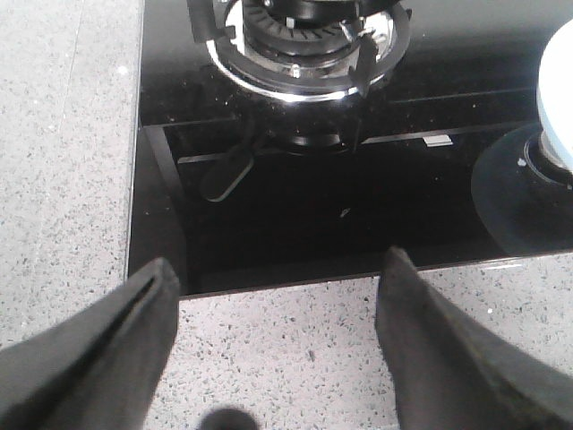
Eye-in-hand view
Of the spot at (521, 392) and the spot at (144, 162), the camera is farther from the spot at (144, 162).
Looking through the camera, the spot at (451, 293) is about 27.6 cm away.
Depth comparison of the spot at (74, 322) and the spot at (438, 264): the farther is the spot at (438, 264).
